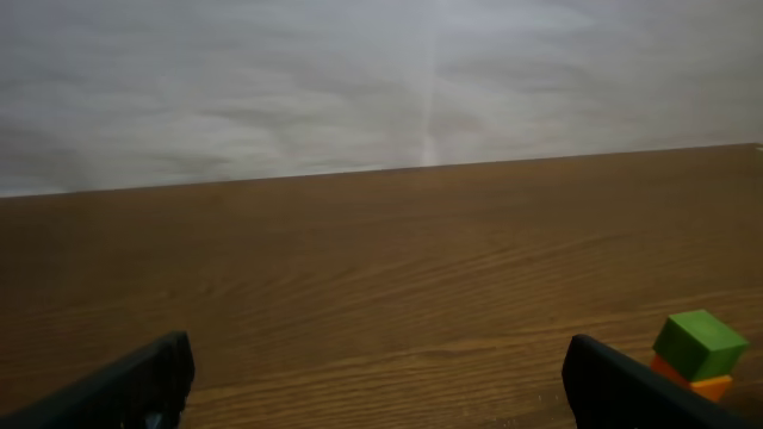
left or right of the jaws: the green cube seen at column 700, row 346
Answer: For the green cube seen at column 700, row 346, it's right.
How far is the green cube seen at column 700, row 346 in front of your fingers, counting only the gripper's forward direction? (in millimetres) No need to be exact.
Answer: 99 mm from the fingertips.
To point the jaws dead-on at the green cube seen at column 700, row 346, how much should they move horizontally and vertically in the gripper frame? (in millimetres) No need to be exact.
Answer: It's 176 mm right and 86 mm down in the gripper's frame.
